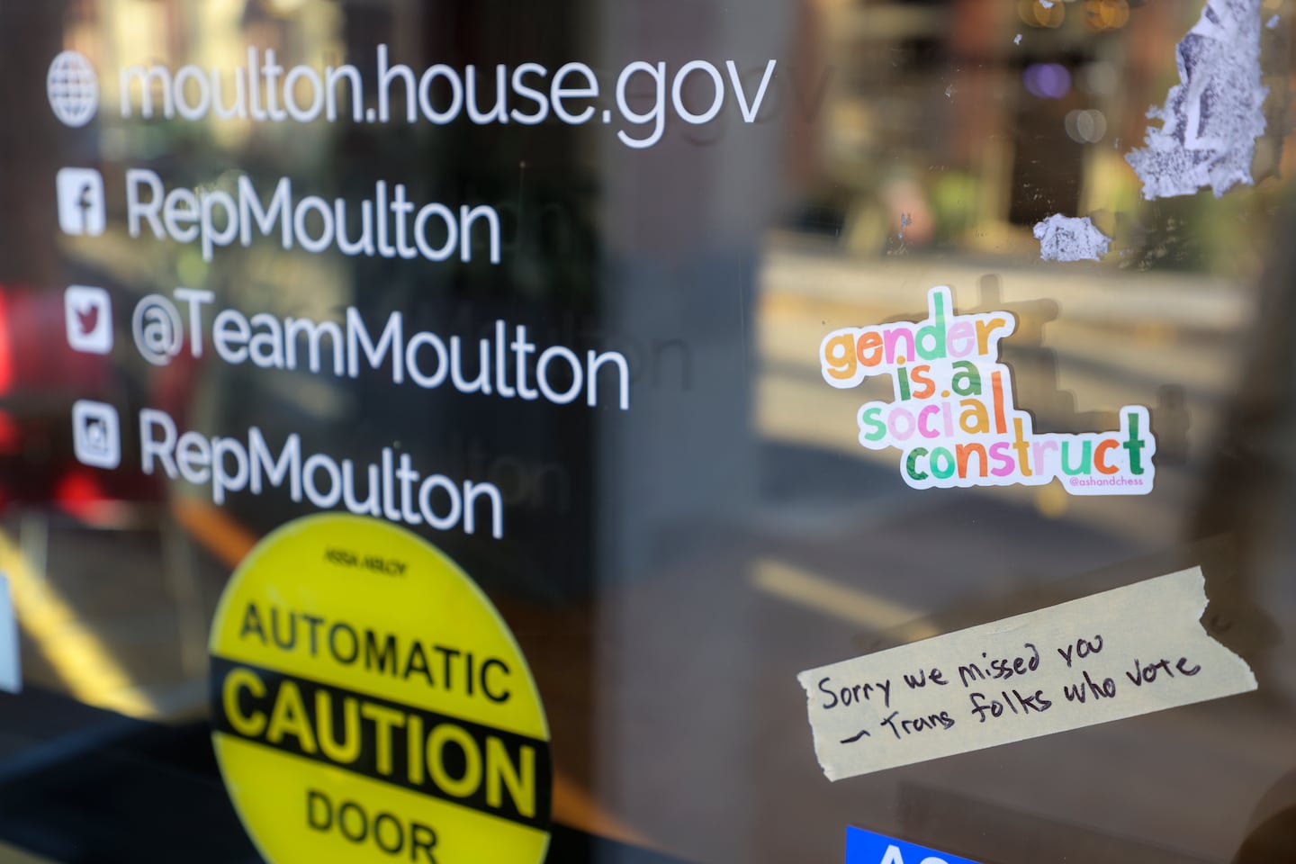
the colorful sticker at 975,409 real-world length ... 10.7 cm
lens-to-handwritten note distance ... 56.8 cm
